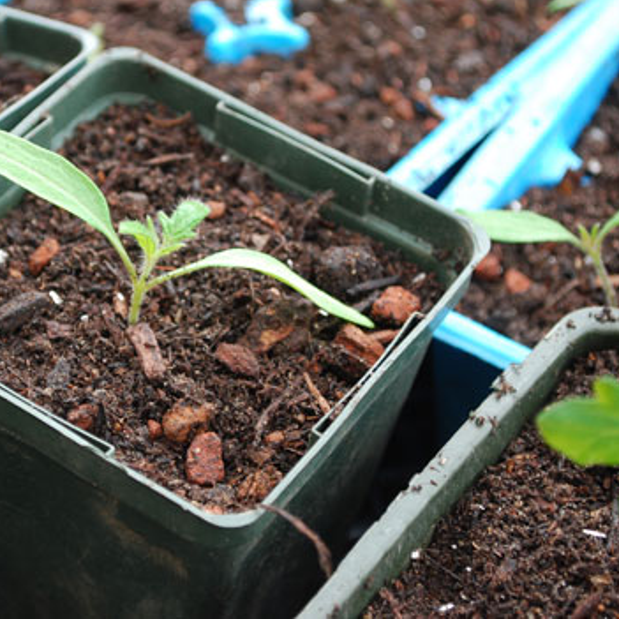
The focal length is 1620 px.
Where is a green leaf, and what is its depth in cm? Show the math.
Position in the image: (279, 275)
Edges: (170, 272), (372, 323)
Size in pixels = √((372 − 170)² + (323 − 272)²) = 208 px
Actual size ≈ 2.8 cm
Distance = focal length × actual size ÷ size in pixels = 1620 × 2.8 ÷ 208 = 21.8 cm
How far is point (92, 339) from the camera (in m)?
0.23
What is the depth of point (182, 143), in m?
0.26
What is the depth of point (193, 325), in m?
0.23
